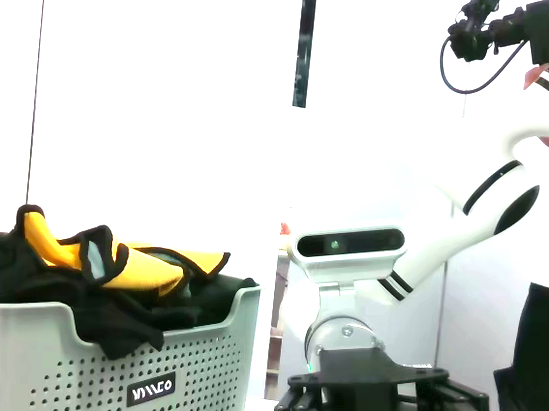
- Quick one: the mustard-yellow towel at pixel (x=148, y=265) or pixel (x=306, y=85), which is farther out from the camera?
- Pixel (x=306, y=85)
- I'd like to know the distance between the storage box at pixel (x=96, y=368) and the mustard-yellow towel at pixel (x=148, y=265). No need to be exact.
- 4 inches
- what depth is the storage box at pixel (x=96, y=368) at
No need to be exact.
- 19 inches
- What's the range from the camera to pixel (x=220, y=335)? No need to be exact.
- 23 inches
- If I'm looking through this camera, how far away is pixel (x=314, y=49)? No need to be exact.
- 42 inches
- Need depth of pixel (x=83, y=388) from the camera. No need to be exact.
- 18 inches
